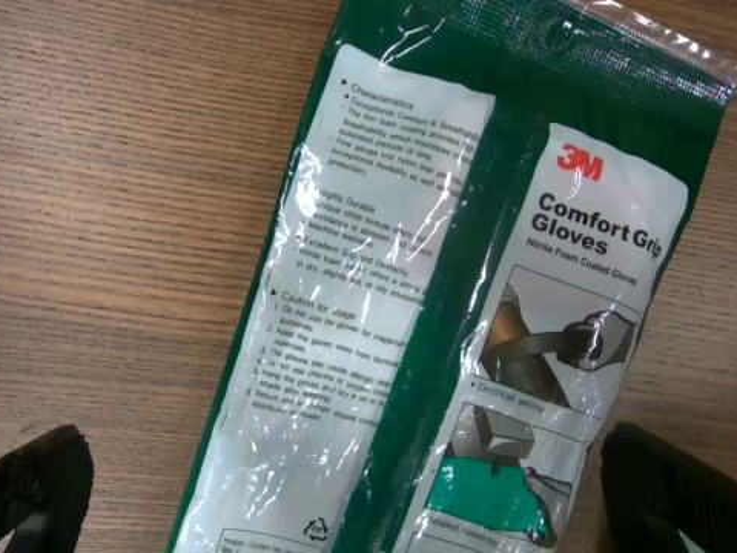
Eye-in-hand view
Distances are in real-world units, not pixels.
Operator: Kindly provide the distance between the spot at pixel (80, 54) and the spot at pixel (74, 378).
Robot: roughly 10.2 centimeters
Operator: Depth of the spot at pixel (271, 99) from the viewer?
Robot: roughly 15.9 centimeters
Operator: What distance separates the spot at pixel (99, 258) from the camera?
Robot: roughly 15.5 centimeters
